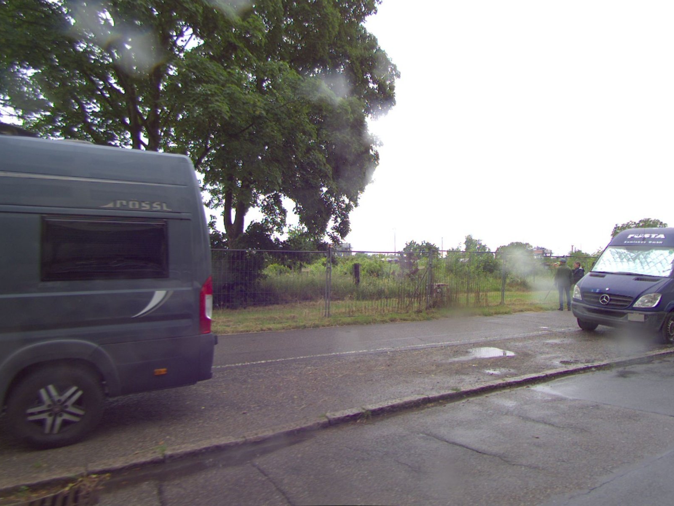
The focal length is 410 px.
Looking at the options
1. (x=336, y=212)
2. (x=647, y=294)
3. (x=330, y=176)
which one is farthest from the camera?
(x=336, y=212)

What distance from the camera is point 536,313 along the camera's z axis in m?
13.0

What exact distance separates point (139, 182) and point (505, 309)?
485 inches

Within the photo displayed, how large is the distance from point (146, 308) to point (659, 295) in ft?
32.4

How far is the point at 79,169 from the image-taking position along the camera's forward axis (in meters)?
3.87

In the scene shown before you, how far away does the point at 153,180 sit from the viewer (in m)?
4.16

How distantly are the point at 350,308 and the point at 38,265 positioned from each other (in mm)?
9577

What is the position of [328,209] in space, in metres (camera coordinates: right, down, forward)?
(-0.33, -1.69, 16.81)

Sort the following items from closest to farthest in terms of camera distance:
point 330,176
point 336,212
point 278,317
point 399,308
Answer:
point 278,317, point 399,308, point 330,176, point 336,212

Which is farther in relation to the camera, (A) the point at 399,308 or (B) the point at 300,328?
(A) the point at 399,308

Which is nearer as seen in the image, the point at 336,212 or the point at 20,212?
the point at 20,212

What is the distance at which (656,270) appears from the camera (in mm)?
8925

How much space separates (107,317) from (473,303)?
40.1ft

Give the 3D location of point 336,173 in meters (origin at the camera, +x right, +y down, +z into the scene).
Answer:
(-0.02, -2.67, 14.53)

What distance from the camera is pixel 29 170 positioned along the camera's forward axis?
369cm

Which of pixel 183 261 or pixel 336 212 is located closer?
pixel 183 261

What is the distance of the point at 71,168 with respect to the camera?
3.86 m

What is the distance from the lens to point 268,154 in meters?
11.5

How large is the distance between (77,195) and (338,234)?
1419cm

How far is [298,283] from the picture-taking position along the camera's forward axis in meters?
20.8

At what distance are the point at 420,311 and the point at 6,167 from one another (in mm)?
10364

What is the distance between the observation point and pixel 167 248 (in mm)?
4181

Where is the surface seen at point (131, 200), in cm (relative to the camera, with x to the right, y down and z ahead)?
(-197, -49, 403)
